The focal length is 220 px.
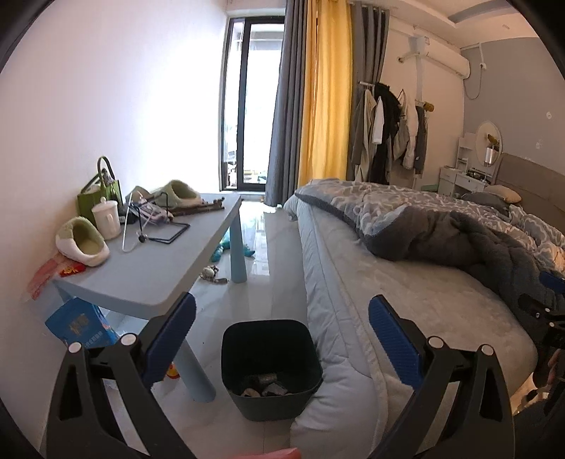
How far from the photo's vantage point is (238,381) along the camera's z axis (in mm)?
579

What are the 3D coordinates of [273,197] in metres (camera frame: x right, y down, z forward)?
(-0.077, -0.369, 2.157)

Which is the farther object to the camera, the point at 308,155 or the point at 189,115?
the point at 308,155

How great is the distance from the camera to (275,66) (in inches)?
73.84

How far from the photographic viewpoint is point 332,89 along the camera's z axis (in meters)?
1.694

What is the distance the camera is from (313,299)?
601 millimetres

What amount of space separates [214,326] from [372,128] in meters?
1.928

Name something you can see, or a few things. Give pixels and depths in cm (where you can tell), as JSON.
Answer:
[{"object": "light blue table", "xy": [152, 261], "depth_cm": 44.9}, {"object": "blue packet", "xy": [81, 326]}, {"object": "dark bin", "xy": [269, 367], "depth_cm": 62.3}]

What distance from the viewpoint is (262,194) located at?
240.8cm

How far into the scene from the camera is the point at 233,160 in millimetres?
2361

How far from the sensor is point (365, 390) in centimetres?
24.3

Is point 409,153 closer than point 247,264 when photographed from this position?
No

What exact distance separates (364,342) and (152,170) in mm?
1235

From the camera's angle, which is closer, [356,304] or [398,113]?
[356,304]

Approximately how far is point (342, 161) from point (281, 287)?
4.811ft

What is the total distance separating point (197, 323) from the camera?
2.736 ft

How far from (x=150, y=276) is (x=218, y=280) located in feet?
2.388

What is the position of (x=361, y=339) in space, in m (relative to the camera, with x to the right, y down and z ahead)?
(0.136, 0.177, 0.318)
